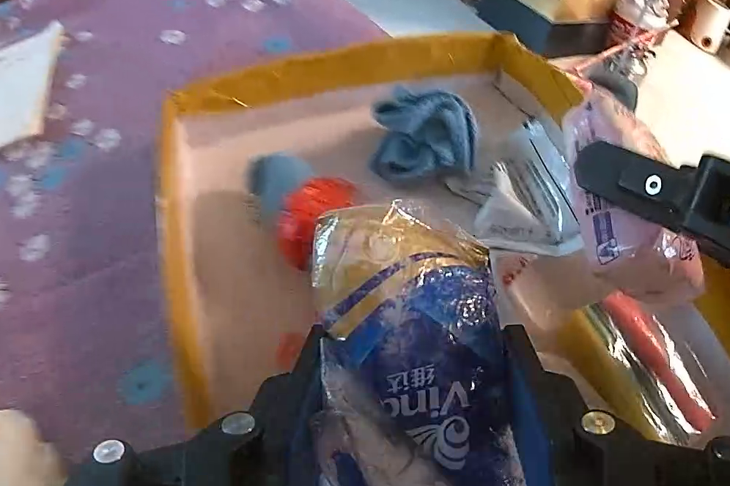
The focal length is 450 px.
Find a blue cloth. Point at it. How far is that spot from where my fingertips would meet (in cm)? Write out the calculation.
Where the fingertips would meet: at (416, 337), depth ≈ 13.1 cm
Blue cloth: at (427, 143), depth ≈ 23.1 cm
Ahead = object depth - fingertip depth = 23.1 - 13.1 = 10.0 cm
Right of the fingertips ≈ 0.5 cm
Down from the fingertips ≈ -7.4 cm
Distance = sqrt(ahead^2 + right^2 + down^2) = sqrt(10.0^2 + 0.5^2 + (-7.4)^2) = 12.5 cm
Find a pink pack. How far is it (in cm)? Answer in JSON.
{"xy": [632, 253], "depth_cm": 12.9}
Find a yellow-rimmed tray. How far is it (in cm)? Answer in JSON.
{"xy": [347, 63], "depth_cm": 26.2}
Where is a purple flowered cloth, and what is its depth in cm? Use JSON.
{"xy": [53, 238], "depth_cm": 19.3}
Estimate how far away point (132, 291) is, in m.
0.186
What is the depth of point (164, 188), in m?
0.178
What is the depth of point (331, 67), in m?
0.260
